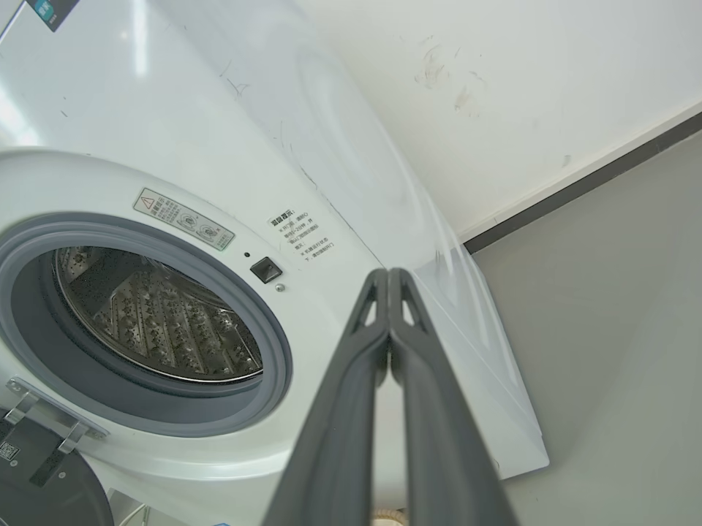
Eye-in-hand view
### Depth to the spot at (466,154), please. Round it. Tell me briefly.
The scene depth at the spot at (466,154) is 86 cm.

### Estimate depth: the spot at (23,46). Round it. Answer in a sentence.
The image puts the spot at (23,46) at a depth of 25 cm.

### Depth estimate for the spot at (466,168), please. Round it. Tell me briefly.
The depth of the spot at (466,168) is 88 cm.

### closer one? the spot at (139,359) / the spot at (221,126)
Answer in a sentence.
Of the spot at (139,359) and the spot at (221,126), nearest the camera position is the spot at (221,126).

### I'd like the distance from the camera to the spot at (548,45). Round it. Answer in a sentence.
The spot at (548,45) appears at a camera distance of 71 cm.

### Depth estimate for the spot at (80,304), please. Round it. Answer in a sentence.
The range from the camera to the spot at (80,304) is 55 cm.

